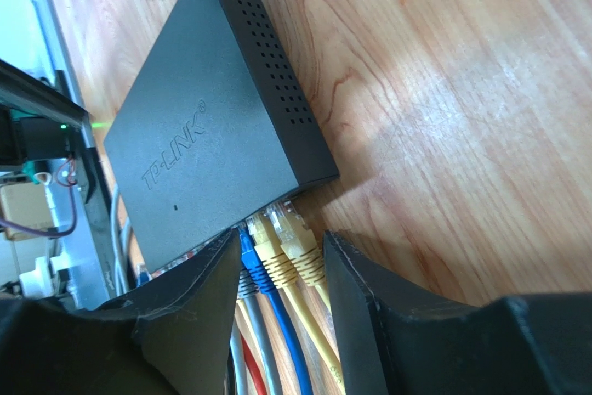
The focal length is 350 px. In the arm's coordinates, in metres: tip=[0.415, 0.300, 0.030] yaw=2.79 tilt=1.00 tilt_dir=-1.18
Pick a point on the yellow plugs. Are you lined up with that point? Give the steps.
Yellow plugs: pixel (290, 239)
Going straight down, the gripper lands at: (285, 237)
Error right in the picture ≈ 0.002 m
Error up in the picture ≈ 0.000 m
Picture right, in the arm's axes = (cos(yaw), sin(yaw)) = (cos(2.79), sin(2.79)) = (-0.939, 0.344)
Picture up, in the arm's axes = (-sin(yaw), cos(yaw)) = (-0.344, -0.939)
Move = error right × picture right + error up × picture up = 0.002 × (-0.939, 0.344) + 0.000 × (-0.344, -0.939) = (-0.002, 0.001) m
New position = tip + move = (0.415, 0.300) + (-0.002, 0.001) = (0.413, 0.301) m
Distance to move = √((-0.002)² + 0.001²) = 0.002 m
Lined up (within 0.02 m)? 0.002 < 0.02, so yes
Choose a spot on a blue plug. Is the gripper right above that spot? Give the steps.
Blue plug: pixel (252, 255)
Going straight down, the gripper lands at: (285, 237)
Error right in the picture ≈ -0.020 m
Error up in the picture ≈ -0.013 m
Picture right, in the arm's axes = (cos(yaw), sin(yaw)) = (cos(2.79), sin(2.79)) = (-0.939, 0.344)
Picture up, in the arm's axes = (-sin(yaw), cos(yaw)) = (-0.344, -0.939)
Move = error right × picture right + error up × picture up = -0.020 × (-0.939, 0.344) + (-0.013) × (-0.344, -0.939) = (0.023, 0.005) m
New position = tip + move = (0.415, 0.300) + (0.023, 0.005) = (0.438, 0.305) m
Distance to move = √(0.023² + 0.005²) = 0.024 m
Lined up (within 0.02 m)? 0.024 ≥ 0.02, so no
